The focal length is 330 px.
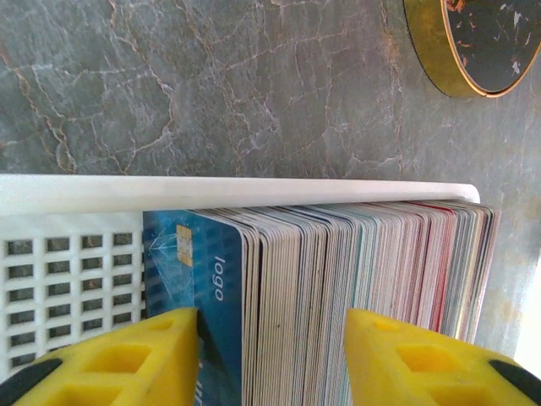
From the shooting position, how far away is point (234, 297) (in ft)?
0.260

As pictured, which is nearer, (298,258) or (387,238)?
(298,258)

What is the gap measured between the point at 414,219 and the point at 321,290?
0.157 feet

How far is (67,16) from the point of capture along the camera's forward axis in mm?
95

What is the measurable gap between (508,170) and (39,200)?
0.352 m

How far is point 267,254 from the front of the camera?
81mm

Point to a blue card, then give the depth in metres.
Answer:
(190, 254), 0.093 metres

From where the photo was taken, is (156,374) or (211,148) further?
(211,148)

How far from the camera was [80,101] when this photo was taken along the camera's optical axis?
10.1 centimetres

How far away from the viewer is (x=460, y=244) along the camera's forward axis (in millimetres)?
144

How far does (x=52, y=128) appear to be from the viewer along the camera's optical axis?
0.324ft

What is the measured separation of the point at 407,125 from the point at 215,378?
0.566 feet

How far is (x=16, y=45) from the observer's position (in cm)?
9.1

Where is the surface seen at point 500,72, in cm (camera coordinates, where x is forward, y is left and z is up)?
(21.1, -14.6, 8.2)

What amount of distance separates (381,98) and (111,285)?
0.158 meters

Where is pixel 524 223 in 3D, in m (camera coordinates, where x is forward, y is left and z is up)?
(0.352, -0.270, -0.025)

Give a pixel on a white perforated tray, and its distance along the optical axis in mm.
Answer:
(76,271), 109 mm

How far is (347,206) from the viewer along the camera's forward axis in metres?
0.122

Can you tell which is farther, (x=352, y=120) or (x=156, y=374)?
(x=352, y=120)
